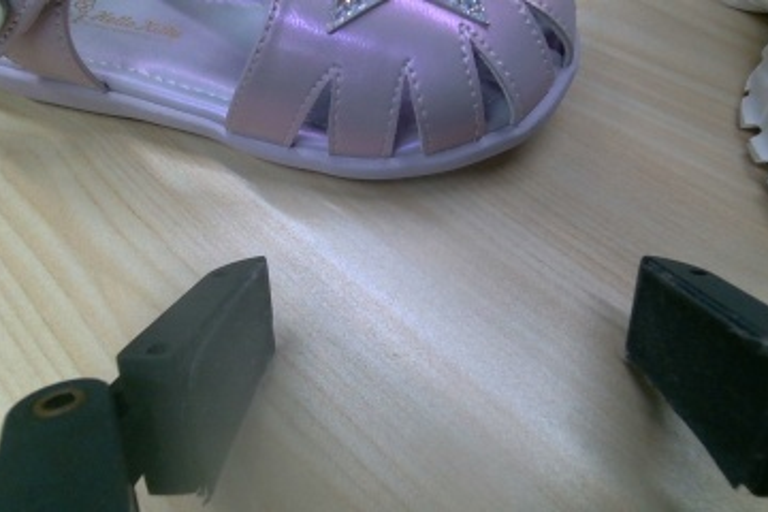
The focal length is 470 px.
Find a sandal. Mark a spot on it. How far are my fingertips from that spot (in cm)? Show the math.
Where the fingertips would meet: pixel (445, 282), depth ≈ 11.2 cm
Sandal: pixel (348, 88), depth ≈ 10.4 cm
Forward = object depth − fingertip depth = 10.4 − 11.2 = -0.8 cm
Right of the fingertips ≈ -2.2 cm
Down from the fingertips ≈ -4.4 cm
Distance = √(forward² + right² + down²) = √((-0.8)² + (-2.2)² + (-4.4)²) = 5.0 cm
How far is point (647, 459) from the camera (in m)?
0.091
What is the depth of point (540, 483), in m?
0.090
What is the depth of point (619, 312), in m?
0.106
